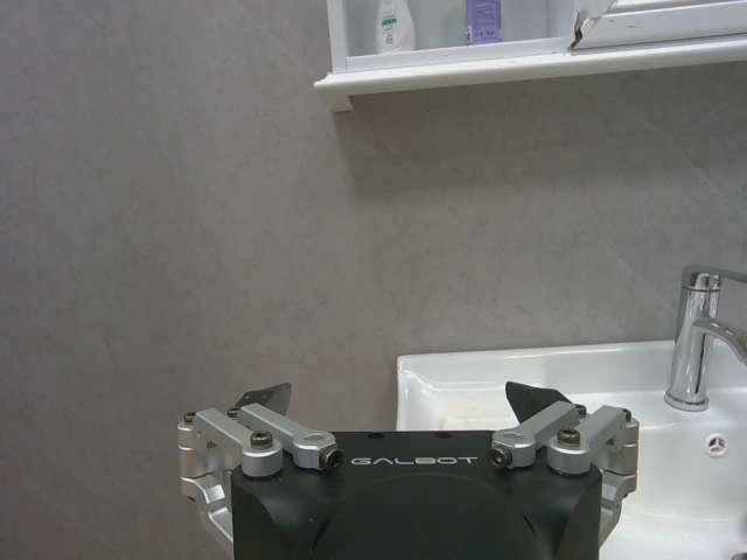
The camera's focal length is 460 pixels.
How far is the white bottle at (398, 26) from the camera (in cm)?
54.9
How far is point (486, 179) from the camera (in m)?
0.652
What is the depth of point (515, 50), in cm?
51.2
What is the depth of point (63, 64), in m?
0.654
